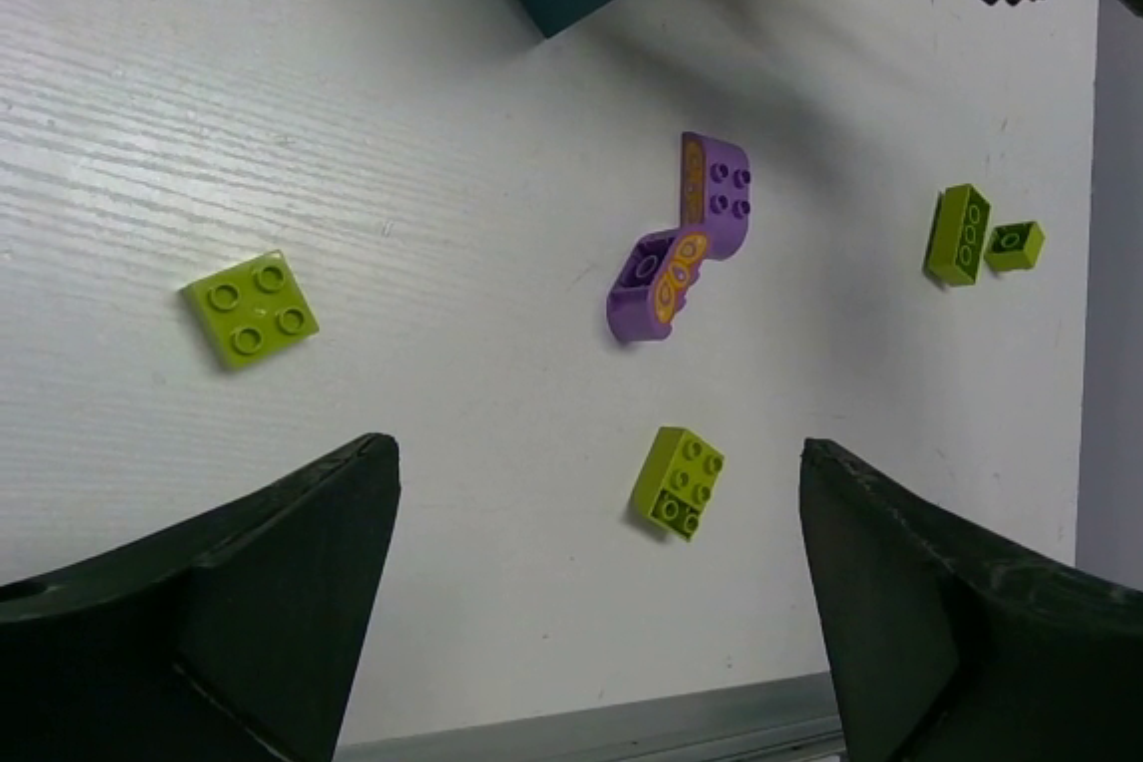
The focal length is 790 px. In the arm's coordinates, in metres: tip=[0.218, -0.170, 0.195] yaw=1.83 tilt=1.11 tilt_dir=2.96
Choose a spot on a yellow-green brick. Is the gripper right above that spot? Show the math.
Yellow-green brick: pixel (683, 481)
Where the gripper would land: (291, 433)
Error right in the image ≈ 0.178 m
Error up in the image ≈ -0.024 m
Image right, in the arm's axes = (cos(yaw), sin(yaw)) = (cos(1.83), sin(1.83)) = (-0.256, 0.967)
Image up, in the arm's axes = (-sin(yaw), cos(yaw)) = (-0.967, -0.256)
Move = error right × image right + error up × image up = 0.178 × (-0.256, 0.967) + (-0.024) × (-0.967, -0.256) = (-0.022, 0.178) m
Target = tip + move = (0.218, -0.170) + (-0.022, 0.178) = (0.196, 0.008) m
Length of the move = √((-0.022)² + 0.178²) = 0.179 m
Lined up (within 0.02 m)? 0.179 ≥ 0.02, so no
